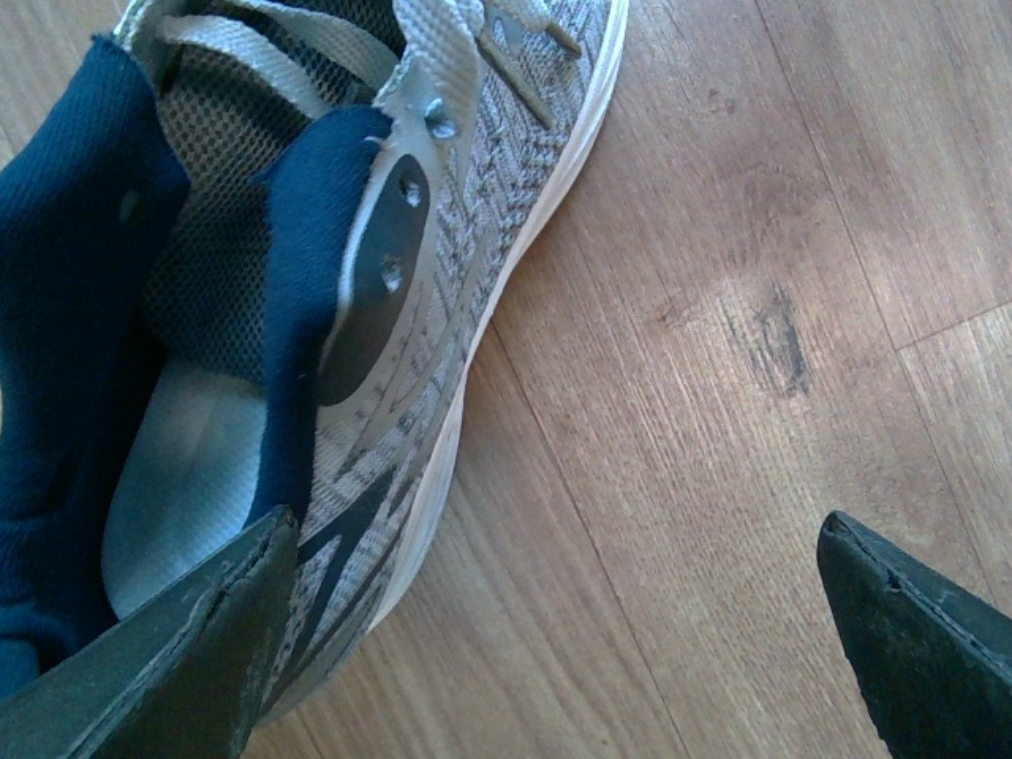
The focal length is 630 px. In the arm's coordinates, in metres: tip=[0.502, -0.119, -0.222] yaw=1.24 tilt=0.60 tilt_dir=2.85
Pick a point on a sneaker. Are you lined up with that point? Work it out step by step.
Sneaker: pixel (282, 204)
Going straight down, the gripper lands at: (537, 482)
Gap right in the picture ≈ -0.039 m
Gap up in the picture ≈ 0.047 m
Picture right, in the arm's axes = (cos(yaw), sin(yaw)) = (cos(1.24), sin(1.24)) = (0.325, 0.946)
Picture up, in the arm's axes = (-sin(yaw), cos(yaw)) = (-0.946, 0.325)
Move = gap right · picture right + gap up · picture up = -0.039 · (0.325, 0.946) + 0.047 · (-0.946, 0.325) = (-0.057, -0.022) m
Goal = tip + move = (0.502, -0.119) + (-0.057, -0.022) = (0.445, -0.141) m
Distance to move = √((-0.057)² + (-0.022)²) = 0.061 m
Lined up (within 0.02 m)? 0.061 ≥ 0.02, so no
